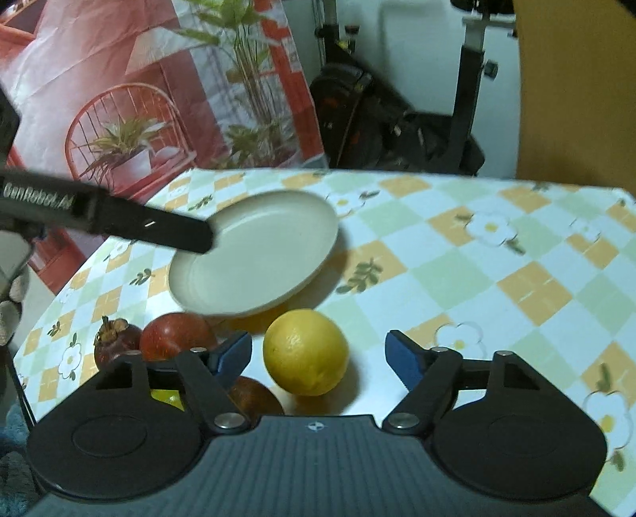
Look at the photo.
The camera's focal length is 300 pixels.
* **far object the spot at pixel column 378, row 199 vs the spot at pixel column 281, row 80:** The spot at pixel column 281, row 80
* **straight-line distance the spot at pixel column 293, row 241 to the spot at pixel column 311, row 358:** 16.8 cm
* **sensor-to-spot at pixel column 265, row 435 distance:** 5.2 cm
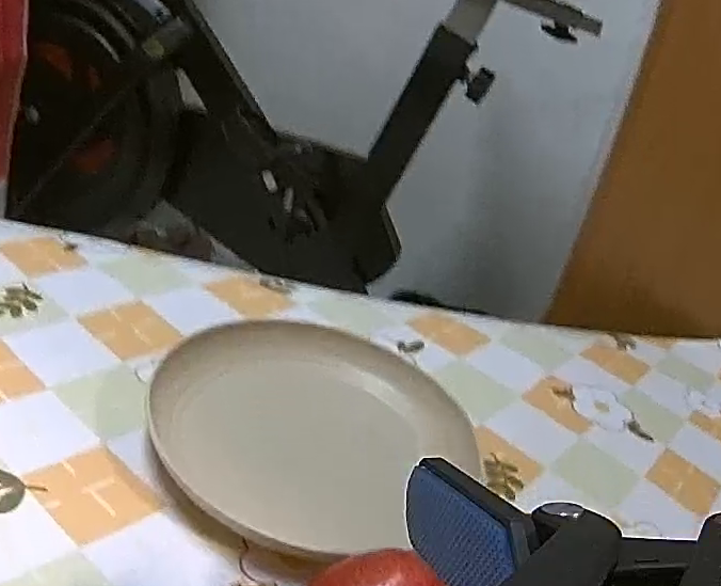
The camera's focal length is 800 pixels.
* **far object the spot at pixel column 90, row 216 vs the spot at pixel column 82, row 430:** The spot at pixel column 90, row 216
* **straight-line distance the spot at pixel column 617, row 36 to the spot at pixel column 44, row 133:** 98.4 cm
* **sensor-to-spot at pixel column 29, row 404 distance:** 41.4 cm
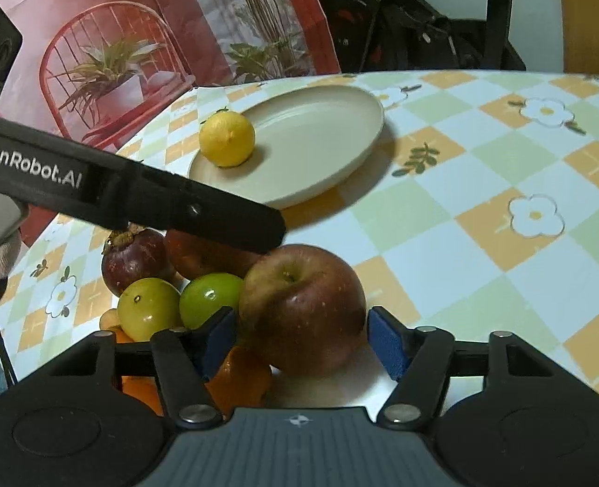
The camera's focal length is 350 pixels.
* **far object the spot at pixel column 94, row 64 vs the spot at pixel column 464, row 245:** The spot at pixel column 94, row 64
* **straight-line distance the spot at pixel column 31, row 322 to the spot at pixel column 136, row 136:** 38.8 cm
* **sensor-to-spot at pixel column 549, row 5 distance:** 64.7 cm
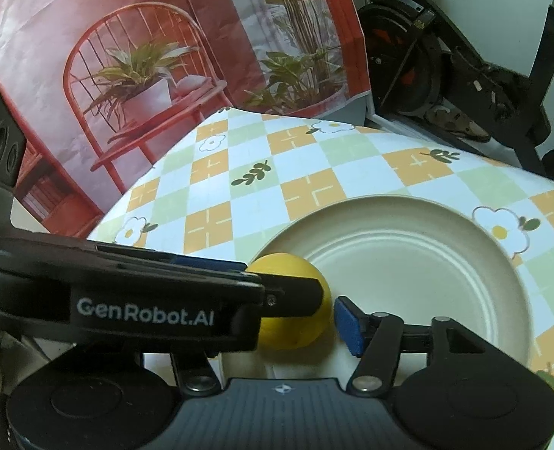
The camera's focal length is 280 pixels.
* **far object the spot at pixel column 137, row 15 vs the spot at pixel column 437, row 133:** The spot at pixel column 437, row 133
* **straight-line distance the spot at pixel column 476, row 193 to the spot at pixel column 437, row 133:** 90.9 cm
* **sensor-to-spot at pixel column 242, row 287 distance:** 7.7 cm
